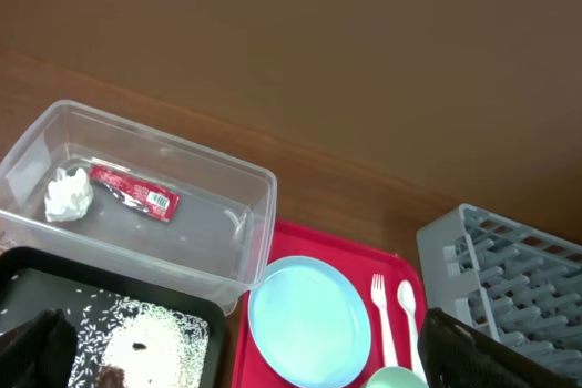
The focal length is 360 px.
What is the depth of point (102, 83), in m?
0.65
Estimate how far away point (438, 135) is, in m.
0.67
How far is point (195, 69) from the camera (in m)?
0.62
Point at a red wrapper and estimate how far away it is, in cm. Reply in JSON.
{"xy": [147, 197], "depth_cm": 52.6}
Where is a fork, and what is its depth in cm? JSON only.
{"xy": [378, 298], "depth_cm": 56.0}
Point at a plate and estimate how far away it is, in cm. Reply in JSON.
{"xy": [307, 314], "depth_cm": 51.2}
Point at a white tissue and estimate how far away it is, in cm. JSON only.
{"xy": [68, 197], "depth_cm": 45.1}
